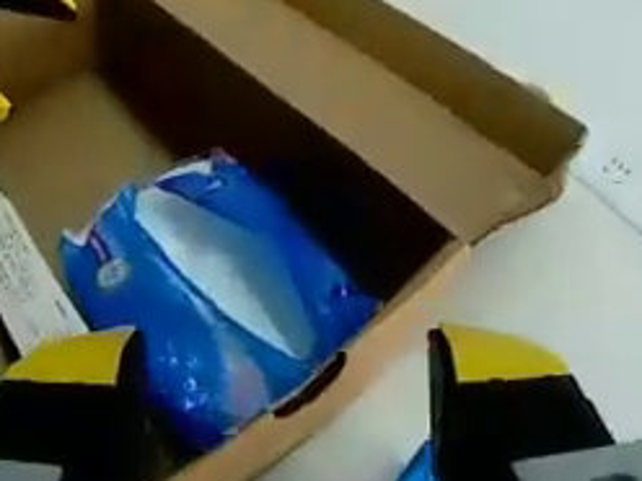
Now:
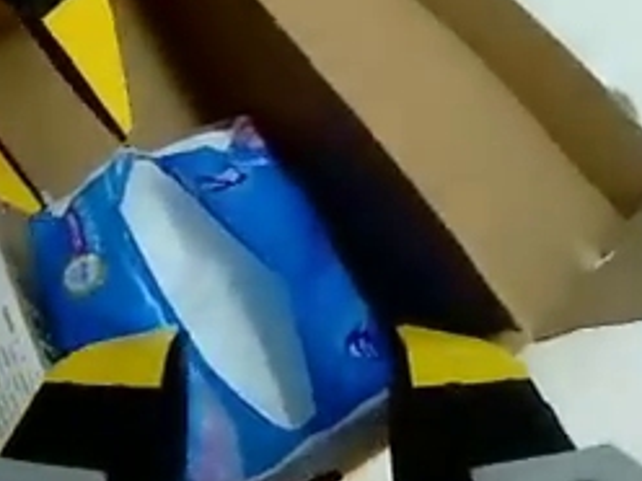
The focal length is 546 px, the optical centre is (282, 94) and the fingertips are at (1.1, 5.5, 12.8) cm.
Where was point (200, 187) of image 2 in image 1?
[198, 193]
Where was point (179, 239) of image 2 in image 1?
[183, 241]
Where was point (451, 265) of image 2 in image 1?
[399, 210]
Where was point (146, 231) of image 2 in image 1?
[159, 235]
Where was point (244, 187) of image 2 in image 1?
[231, 189]
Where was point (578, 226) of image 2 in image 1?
[510, 183]
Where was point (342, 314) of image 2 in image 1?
[323, 273]
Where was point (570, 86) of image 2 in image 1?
[492, 89]
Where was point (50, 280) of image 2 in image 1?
[83, 285]
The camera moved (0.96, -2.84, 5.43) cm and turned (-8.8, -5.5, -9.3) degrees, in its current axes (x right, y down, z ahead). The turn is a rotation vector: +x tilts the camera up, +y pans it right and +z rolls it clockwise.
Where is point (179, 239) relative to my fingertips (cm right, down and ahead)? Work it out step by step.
Same point in image 1: (183, 241)
Lens distortion: small
Without the rotation = (183, 241) rotated by (8.8, 5.5, 9.3) degrees = (223, 140)
Shift in y = 140 - 239 = -99 px
Pixels from centre = 140 - 94 = 46 px
Depth = (focal length × move down - pixels from centre × move ahead) / shift = (546 × (-2.84) - 46 × 5.43) / (-99) = (-1550.64 - 249.78) / (-99) = -1800.42 / (-99) = 18.2 cm
Right of the camera ≈ -3.6 cm
Down from the camera ≈ 5.0 cm
Offset = (right, down, depth) - fingertips = (-3.6, 5.0, 18.2) - (1.1, 5.5, 12.8) = (-4.7, -0.5, 5.4) cm
Between the fingers? no
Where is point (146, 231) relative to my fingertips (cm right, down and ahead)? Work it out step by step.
Same point in image 1: (159, 235)
Lens distortion: small
Without the rotation = (159, 235) rotated by (8.8, 5.5, 9.3) degrees = (202, 130)
Shift in y = 130 - 231 = -101 px
Pixels from centre = 130 - 94 = 36 px
Depth = (focal length × move down - pixels from centre × move ahead) / shift = (546 × (-2.84) - 36 × 5.43) / (-101) = (-1550.64 - 195.48) / (-101) = -1746.12 / (-101) = 17.3 cm
Right of the camera ≈ -4.5 cm
Down from the camera ≈ 4.5 cm
Offset = (right, down, depth) - fingertips = (-4.5, 4.5, 17.3) - (1.1, 5.5, 12.8) = (-5.6, -1.0, 4.5) cm
Between the fingers? no
